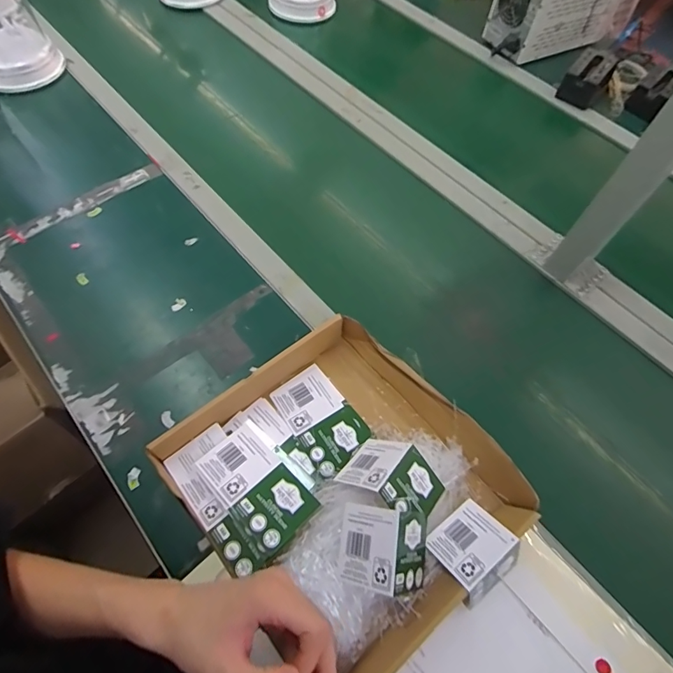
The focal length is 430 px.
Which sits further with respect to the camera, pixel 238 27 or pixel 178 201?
pixel 238 27

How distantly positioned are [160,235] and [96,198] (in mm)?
136

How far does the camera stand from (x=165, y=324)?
0.59 m

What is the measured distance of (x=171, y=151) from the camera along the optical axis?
2.486ft

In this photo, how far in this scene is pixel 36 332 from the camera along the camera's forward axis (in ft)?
1.88

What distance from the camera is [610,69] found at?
862mm

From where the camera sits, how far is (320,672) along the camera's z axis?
295 millimetres

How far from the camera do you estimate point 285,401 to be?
21.12 inches

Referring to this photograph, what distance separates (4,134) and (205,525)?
0.79m

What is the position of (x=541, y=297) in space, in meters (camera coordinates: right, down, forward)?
(0.317, -0.061, 0.673)

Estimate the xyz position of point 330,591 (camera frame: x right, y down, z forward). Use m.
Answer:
(-0.006, 0.241, 0.411)

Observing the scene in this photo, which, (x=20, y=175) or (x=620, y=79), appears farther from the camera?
(x=620, y=79)

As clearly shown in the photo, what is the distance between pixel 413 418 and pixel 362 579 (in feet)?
0.63

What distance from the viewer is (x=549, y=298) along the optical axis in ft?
2.20

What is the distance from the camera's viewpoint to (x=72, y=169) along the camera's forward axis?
2.404ft

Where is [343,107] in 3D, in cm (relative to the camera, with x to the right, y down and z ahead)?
(1.3, -44.4, 84.3)

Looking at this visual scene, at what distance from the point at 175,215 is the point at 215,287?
159 mm

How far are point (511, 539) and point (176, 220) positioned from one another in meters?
0.62

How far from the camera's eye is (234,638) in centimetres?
29.0

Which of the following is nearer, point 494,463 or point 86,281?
point 494,463

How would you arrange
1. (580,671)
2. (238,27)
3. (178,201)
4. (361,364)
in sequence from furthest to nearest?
1. (238,27)
2. (178,201)
3. (361,364)
4. (580,671)

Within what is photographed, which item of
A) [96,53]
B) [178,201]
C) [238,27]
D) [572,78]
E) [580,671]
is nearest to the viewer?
[580,671]

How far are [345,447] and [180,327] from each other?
275 mm
